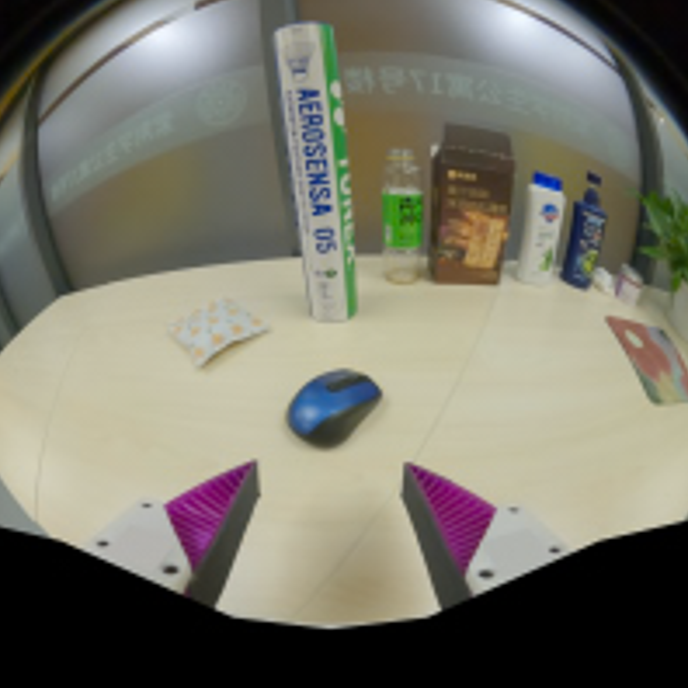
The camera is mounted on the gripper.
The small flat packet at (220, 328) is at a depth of 36.3 cm.
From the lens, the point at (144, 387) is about 32.3 cm away.
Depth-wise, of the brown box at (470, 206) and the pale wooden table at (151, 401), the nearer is the pale wooden table.
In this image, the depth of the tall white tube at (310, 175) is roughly 28.0 cm.
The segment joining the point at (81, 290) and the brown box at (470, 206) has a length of 120.0 cm.
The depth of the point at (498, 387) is 29.3 cm.
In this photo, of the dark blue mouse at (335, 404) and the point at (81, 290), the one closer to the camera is the dark blue mouse at (335, 404).
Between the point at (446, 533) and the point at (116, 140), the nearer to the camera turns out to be the point at (446, 533).
